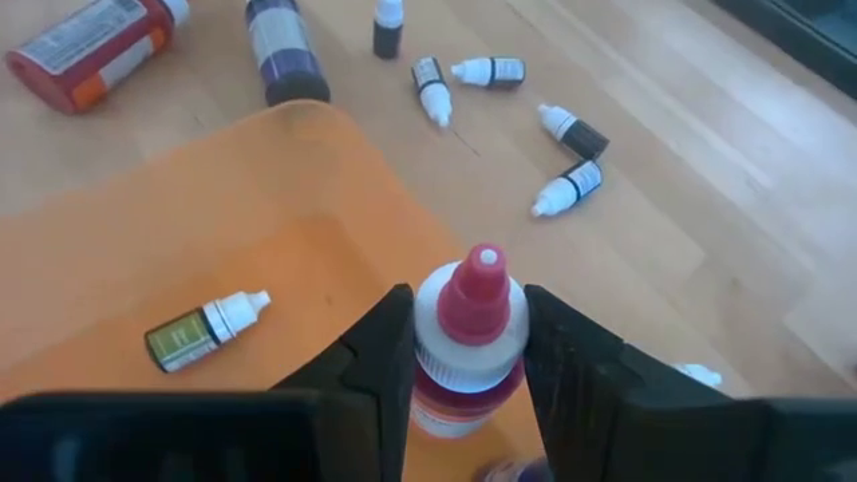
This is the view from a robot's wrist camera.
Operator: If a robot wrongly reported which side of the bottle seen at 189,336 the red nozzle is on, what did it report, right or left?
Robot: Left
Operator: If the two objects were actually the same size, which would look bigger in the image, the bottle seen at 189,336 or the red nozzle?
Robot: The red nozzle
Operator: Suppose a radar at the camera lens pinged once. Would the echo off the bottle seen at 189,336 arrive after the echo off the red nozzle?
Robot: Yes
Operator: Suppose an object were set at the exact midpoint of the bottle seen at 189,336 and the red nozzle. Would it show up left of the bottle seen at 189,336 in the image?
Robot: No
